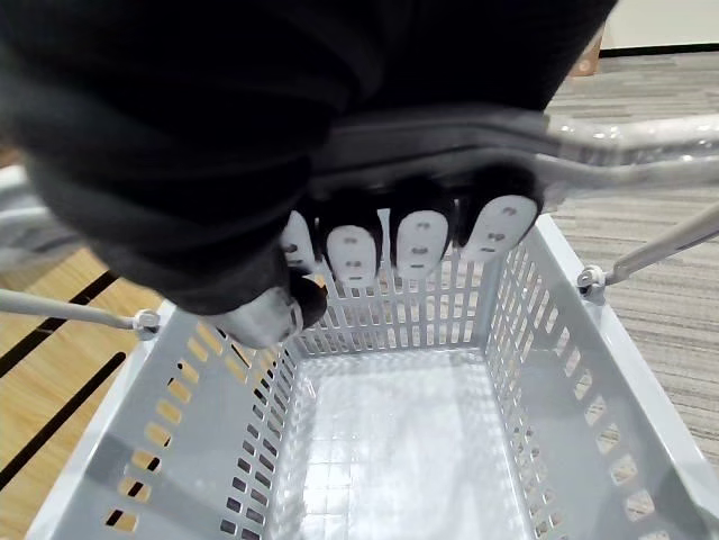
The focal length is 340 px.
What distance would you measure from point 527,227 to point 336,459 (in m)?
0.315

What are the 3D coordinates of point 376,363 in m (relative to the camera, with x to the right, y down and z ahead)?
(0.031, 0.094, 0.396)

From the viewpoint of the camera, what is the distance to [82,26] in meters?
0.036

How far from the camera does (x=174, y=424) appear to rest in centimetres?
21.1

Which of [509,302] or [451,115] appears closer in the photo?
[451,115]

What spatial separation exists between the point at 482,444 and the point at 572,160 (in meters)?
0.312

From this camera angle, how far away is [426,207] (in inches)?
3.23

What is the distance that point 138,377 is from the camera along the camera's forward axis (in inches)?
7.48

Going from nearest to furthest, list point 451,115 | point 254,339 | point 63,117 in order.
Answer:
point 63,117
point 451,115
point 254,339

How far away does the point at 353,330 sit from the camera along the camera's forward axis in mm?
377

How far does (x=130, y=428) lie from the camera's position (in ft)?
0.591

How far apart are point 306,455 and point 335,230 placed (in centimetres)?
31.7

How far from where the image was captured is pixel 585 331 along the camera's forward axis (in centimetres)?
16.5

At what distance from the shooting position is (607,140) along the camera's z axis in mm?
69

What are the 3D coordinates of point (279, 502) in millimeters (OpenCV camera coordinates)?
(-66, 202, 313)

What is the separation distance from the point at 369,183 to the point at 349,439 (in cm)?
32.0

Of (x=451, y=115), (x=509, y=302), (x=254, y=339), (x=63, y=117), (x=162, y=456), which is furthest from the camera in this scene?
(x=509, y=302)

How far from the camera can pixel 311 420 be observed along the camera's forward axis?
364mm

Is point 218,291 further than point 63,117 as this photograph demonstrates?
Yes

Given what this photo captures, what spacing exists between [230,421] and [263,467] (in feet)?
0.235

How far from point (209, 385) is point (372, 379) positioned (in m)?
0.191

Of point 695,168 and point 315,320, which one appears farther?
point 315,320

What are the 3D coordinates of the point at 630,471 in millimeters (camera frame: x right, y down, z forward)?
(119, 80, 142)
